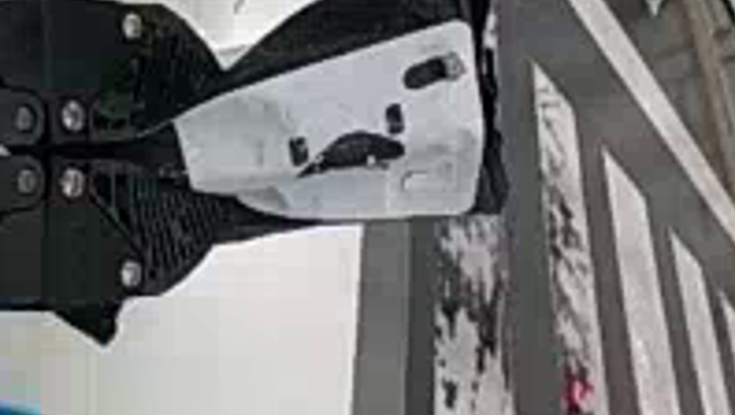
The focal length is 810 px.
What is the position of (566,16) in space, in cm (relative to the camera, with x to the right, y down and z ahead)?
(104.2, -100.3, 407.4)

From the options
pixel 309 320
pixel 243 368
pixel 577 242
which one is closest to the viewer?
pixel 243 368

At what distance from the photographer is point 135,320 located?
0.40 metres

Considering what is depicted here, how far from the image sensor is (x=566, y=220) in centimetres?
315.5

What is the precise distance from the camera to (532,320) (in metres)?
2.61

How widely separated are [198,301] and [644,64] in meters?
5.33

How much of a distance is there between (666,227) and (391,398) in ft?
10.05

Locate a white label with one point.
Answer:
[335,131]

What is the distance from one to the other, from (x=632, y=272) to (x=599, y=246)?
398 millimetres

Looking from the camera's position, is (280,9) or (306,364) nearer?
(306,364)

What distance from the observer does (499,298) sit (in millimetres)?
2460

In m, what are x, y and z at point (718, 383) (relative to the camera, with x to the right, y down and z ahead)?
(1.942, 0.983, 4.311)

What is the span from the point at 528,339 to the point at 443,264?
1.644ft

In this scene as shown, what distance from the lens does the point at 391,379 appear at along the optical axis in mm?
1895

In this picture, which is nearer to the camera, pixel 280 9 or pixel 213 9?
pixel 213 9

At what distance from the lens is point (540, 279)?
108.93 inches

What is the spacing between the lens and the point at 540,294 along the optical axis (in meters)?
2.73

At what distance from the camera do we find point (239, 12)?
53.5 cm
